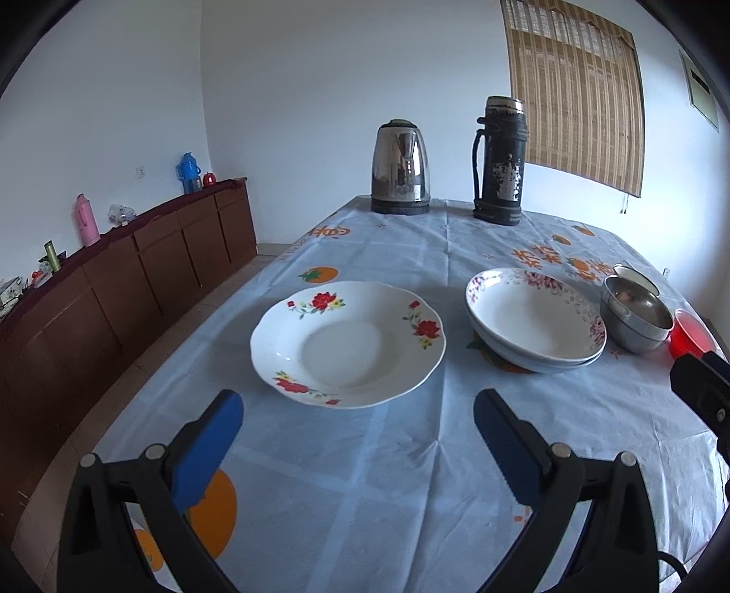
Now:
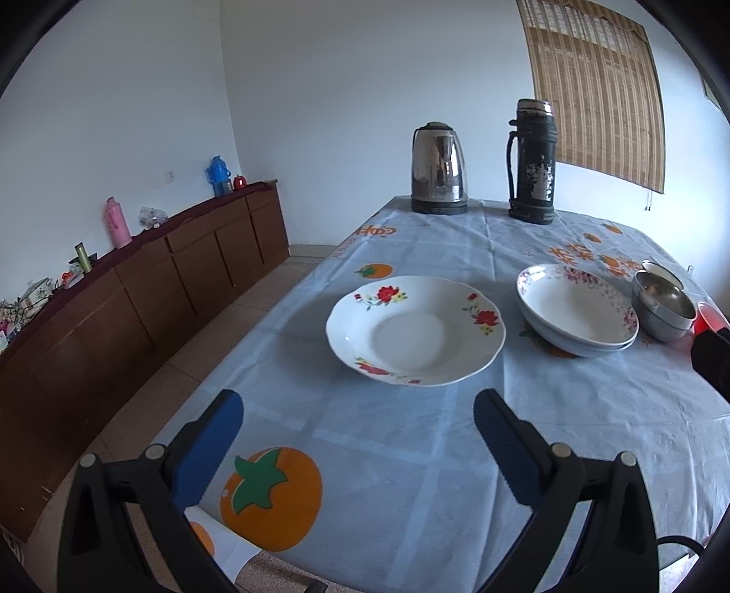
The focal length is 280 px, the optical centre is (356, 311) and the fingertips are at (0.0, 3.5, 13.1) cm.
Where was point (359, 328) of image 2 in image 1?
[289, 339]
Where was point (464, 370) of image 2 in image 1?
[395, 388]
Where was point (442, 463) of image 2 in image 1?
[362, 492]
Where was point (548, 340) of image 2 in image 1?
[499, 354]
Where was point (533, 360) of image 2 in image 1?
[479, 377]
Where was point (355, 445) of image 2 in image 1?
[272, 466]
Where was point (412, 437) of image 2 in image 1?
[331, 461]
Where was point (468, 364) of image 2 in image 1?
[402, 381]
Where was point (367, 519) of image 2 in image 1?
[279, 546]
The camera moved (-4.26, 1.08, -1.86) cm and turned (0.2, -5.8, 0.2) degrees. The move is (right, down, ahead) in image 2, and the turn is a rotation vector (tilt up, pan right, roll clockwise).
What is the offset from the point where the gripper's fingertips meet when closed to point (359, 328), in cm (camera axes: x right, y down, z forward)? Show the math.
Same point in image 1: (289, 339)
Lens distortion: small
With the camera's turn undone = (289, 339) rotated by (-0.2, 5.8, -0.2) degrees = (318, 340)
Parallax in x = 318 - 359 = -41 px
Pixels from centre = 318 - 356 = -38 px
Depth = (focal length * move right - pixels from centre * move ahead) / parallax = (280 * (-4.26) - (-38) * (-1.86)) / (-41) = (-1192.8 - 70.68) / (-41) = -1263.48 / (-41) = 30.8 cm
Right of the camera = (x - centre x) * depth / focal length = (359 - 356) * 30.8 / 280 = 0.3 cm
Down from the camera = (y - centre y) * depth / focal length = (328 - 311) * 30.8 / 280 = 1.9 cm
Offset = (right, down, depth) - fingertips = (0.3, 1.9, 30.8) - (0.0, 3.5, 13.1) = (0.3, -1.6, 17.7) cm
If I closed now, would that point be between the fingertips? no
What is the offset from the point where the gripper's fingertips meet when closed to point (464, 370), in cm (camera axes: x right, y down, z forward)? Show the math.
Same point in image 1: (395, 388)
Lens distortion: too large to triangulate
Depth ~ 22.1 cm
Right of the camera ~ 9.1 cm
Down from the camera ~ 5.0 cm
Offset = (right, down, depth) - fingertips = (9.1, 5.0, 22.1) - (0.0, 3.5, 13.1) = (9.1, 1.5, 9.0) cm
If I closed now, would that point be between the fingertips? no
